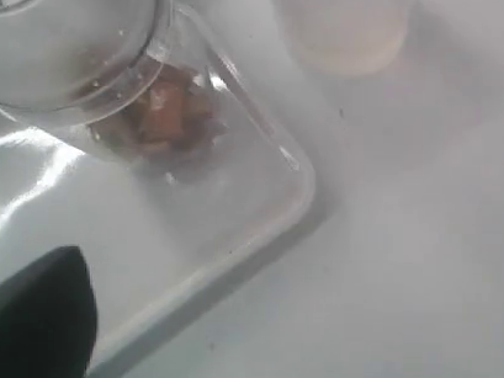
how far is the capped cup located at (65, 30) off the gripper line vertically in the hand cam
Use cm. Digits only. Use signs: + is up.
3.3
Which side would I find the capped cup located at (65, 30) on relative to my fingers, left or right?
left
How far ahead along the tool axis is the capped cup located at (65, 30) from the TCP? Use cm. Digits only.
11.9
